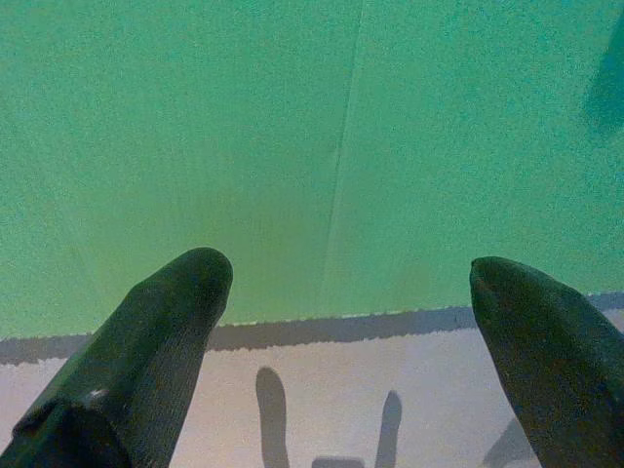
In terms of distance to the camera, which is greater: the spot at pixel (584, 370) or the spot at pixel (313, 93)?
a: the spot at pixel (313, 93)
b: the spot at pixel (584, 370)
a: the spot at pixel (313, 93)
what depth is the spot at pixel (58, 320) at
a: 15.8 cm
b: 64.6 cm
c: 31.9 cm
d: 7.8 cm
a: 15.8 cm
dist the spot at pixel (524, 401) to the spot at pixel (603, 250)?
a: 13.8 cm
b: 29.6 cm
a: 13.8 cm
